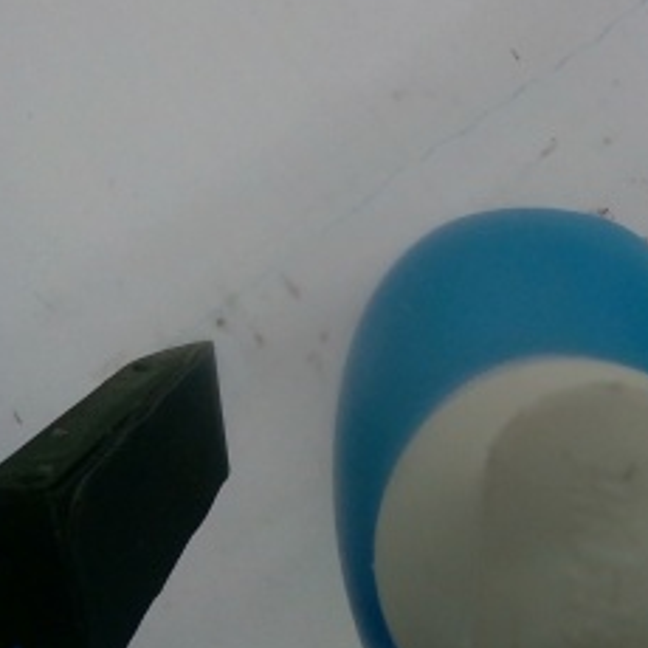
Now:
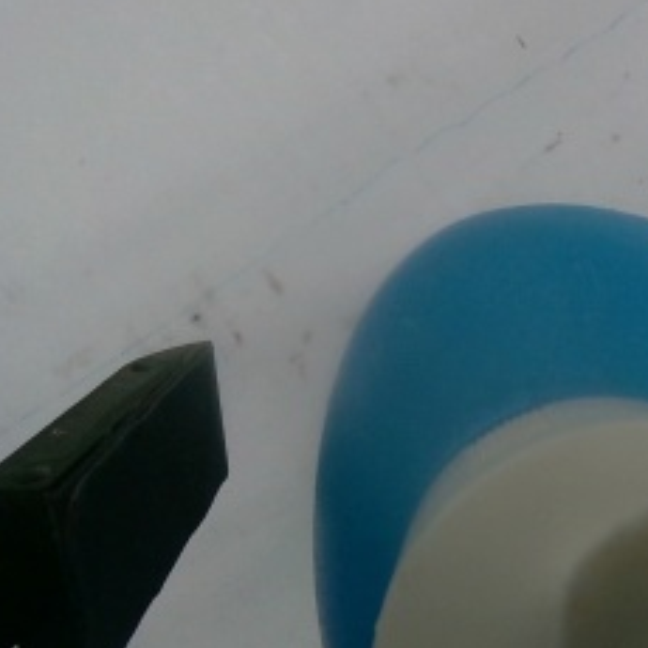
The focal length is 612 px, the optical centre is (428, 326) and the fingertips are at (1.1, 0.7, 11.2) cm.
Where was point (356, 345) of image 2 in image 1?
[361, 333]
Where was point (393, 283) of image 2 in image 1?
[390, 277]
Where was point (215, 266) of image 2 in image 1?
[236, 272]
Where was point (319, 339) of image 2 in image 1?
[335, 338]
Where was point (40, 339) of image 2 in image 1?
[78, 345]
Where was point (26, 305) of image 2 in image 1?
[64, 314]
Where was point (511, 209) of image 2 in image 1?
[498, 210]
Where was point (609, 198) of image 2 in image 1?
[603, 198]
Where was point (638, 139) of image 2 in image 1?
[629, 141]
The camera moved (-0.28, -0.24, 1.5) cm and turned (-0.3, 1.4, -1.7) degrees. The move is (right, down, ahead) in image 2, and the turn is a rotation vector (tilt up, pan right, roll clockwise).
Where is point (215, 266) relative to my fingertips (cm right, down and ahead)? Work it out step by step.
Match in image 1: (236, 272)
Lens distortion: small
Corrected for the turn = (236, 272) rotated by (0.3, -1.4, 1.7) degrees = (221, 262)
Parallax in x = 221 - 215 = 6 px, too small to triangulate
Estimated depth ≈ 22.4 cm
Right of the camera = (x - centre x) × depth / focal length = (215 - 428) × 22.4 / 612 = -7.8 cm
Down from the camera = (y - centre y) × depth / focal length = (266 - 326) × 22.4 / 612 = -2.2 cm
From the fingertips = (right, down, depth) - fingertips = (-7.8, -2.2, 22.4) - (1.1, 0.7, 11.2) = (-8.9, -2.9, 11.2) cm
Is that point where the fingertips would close? no
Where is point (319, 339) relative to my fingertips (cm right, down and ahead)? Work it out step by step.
Match in image 1: (335, 338)
Lens distortion: small
Corrected for the turn = (335, 338) rotated by (0.3, -1.4, 1.7) degrees = (319, 332)
Parallax in y = 332 - 339 = -7 px, too small to triangulate
Estimated depth ≈ 22.3 cm
Right of the camera = (x - centre x) × depth / focal length = (319 - 428) × 22.3 / 612 = -4.0 cm
Down from the camera = (y - centre y) × depth / focal length = (339 - 326) × 22.3 / 612 = 0.5 cm
From the fingertips = (right, down, depth) - fingertips = (-4.0, 0.5, 22.3) - (1.1, 0.7, 11.2) = (-5.1, -0.2, 11.1) cm
Is that point where the fingertips would close? no
